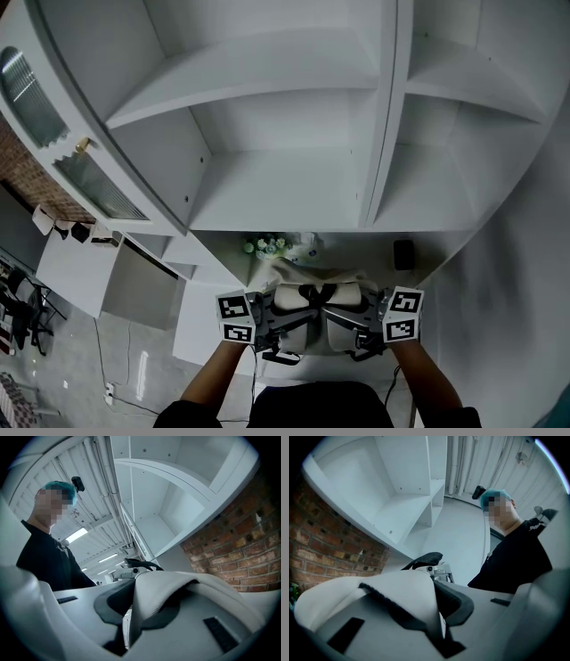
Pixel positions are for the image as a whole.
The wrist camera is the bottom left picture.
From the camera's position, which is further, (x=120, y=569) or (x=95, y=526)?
(x=95, y=526)

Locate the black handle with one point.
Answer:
[142,563]

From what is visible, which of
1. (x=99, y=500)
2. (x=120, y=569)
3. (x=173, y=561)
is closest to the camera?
(x=120, y=569)

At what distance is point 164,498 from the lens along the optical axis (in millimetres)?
390

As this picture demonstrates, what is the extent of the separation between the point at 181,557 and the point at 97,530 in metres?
2.423

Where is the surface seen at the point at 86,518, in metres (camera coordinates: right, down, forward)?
(-1.405, -0.786, 1.420)

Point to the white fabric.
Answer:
[175,587]

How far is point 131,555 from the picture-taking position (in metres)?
3.854

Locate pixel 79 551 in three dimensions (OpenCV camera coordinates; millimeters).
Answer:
(-2696, 198, 2361)

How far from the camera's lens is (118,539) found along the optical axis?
313.9cm

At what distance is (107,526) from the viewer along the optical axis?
6.923 ft

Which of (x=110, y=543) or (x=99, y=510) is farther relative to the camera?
(x=110, y=543)

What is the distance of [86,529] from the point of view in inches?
60.76

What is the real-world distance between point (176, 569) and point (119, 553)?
3.491m

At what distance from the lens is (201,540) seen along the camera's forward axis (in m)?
0.343

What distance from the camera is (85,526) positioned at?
157.1 cm

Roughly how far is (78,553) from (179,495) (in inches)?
148.22

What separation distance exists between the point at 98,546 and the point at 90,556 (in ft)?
3.439

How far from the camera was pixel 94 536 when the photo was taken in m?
2.163
